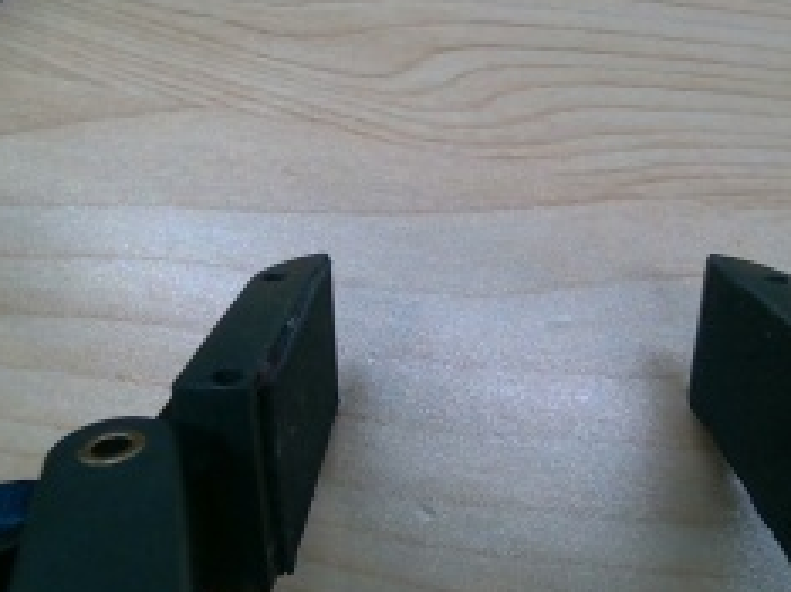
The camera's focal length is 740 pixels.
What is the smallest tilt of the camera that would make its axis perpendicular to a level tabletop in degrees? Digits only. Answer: 29
